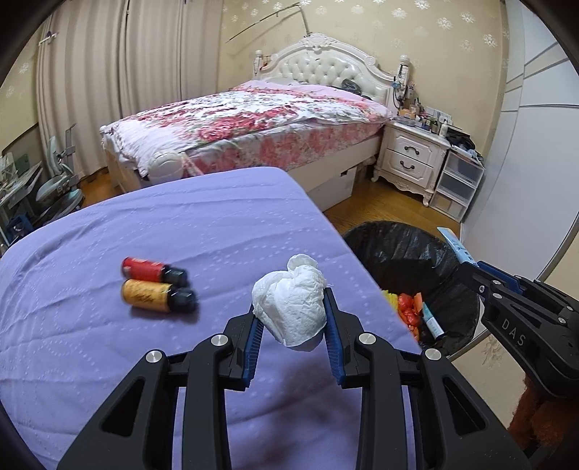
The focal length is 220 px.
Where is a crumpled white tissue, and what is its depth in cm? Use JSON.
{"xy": [290, 307], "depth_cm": 8.9}
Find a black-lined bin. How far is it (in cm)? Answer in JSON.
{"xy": [416, 253], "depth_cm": 38.0}
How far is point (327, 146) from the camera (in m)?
1.006
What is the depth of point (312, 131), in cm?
85.2
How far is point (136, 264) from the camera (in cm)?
17.0
